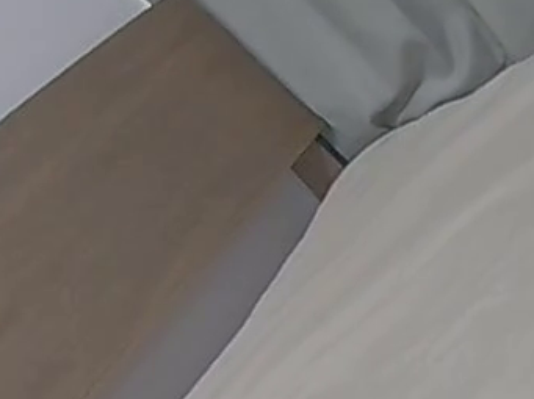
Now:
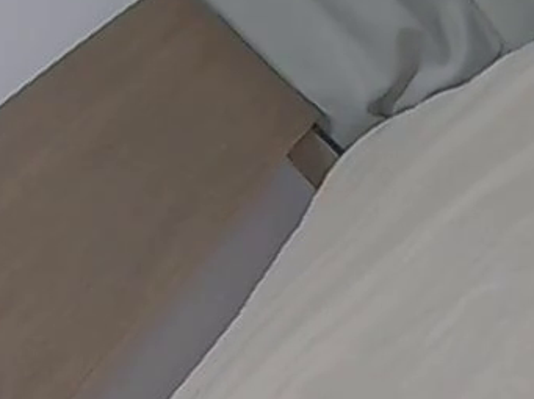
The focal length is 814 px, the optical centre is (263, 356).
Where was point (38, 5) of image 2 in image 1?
[42, 16]
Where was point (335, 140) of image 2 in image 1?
[339, 151]
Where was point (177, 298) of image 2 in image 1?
[182, 309]
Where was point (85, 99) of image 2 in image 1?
[90, 110]
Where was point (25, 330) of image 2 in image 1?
[30, 342]
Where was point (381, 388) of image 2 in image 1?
out of view
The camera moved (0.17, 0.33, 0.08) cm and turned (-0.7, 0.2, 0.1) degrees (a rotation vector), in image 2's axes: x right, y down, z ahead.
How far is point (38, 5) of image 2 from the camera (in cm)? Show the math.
Same point in image 1: (42, 16)
Lens distortion: too large to triangulate
Estimated depth: about 135.5 cm
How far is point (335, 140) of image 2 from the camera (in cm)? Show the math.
Same point in image 1: (339, 151)
Lens distortion: small
With the camera's turn undone = (339, 151) rotated by (0.7, -0.2, -0.1) degrees = (336, 140)
Disparity in x = 336 - 335 = 1 px, too small to triangulate
Estimated depth: about 150.4 cm
